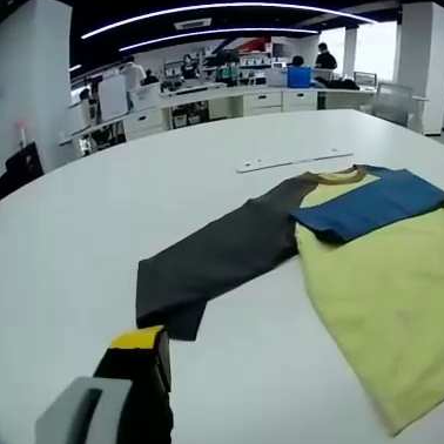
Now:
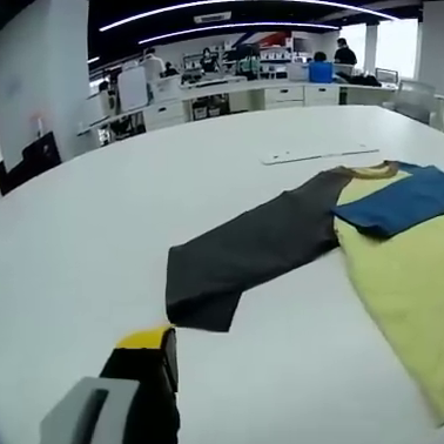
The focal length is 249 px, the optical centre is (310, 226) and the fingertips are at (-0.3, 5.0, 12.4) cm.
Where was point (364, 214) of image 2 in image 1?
[323, 219]
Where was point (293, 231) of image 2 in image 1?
[255, 240]
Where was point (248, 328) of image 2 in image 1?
[214, 337]
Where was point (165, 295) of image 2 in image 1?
[135, 307]
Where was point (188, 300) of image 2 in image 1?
[157, 311]
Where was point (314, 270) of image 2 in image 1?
[274, 278]
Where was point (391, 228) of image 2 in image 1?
[348, 232]
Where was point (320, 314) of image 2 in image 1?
[278, 321]
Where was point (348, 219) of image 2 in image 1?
[308, 224]
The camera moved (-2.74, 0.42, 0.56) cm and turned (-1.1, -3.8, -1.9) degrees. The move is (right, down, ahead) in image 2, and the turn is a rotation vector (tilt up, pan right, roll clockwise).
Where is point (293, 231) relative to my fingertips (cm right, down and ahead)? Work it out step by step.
Match in image 1: (255, 240)
Lens distortion: small
Corrected for the turn = (255, 240) rotated by (1.1, 3.8, 1.9) degrees = (272, 234)
Shift in x = 272 − 293 = -21 px
Pixels from centre = 272 − 310 = -38 px
Depth = (focal length × move right − pixels from centre × move ahead) / shift = (249 × (-2.74) − (-38) × 0.56) / (-21) = (-682.26 − (-21.28)) / (-21) = -660.98 / (-21) = 31.5 cm
Right of the camera = (x − centre x) × depth / focal length = (293 − 310) × 31.5 / 249 = -2.2 cm
Down from the camera = (y − centre y) × depth / focal length = (231 − 226) × 31.5 / 249 = 0.6 cm
Offset = (right, down, depth) − fingertips = (-2.2, 0.6, 31.5) − (-0.3, 5.0, 12.4) = (-1.9, -4.4, 19.1) cm
Would closing now pinch that exact spot? no
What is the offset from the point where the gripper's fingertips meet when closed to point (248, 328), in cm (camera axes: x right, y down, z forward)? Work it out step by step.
Match in image 1: (214, 337)
Lens distortion: too large to triangulate
Depth by eye ≈ 20.6 cm
Right of the camera ≈ -5.6 cm
Down from the camera ≈ 9.2 cm
Offset = (right, down, depth) − fingertips = (-5.6, 9.2, 20.6) − (-0.3, 5.0, 12.4) = (-5.3, 4.2, 8.2) cm
Would closing now pinch that exact spot? no
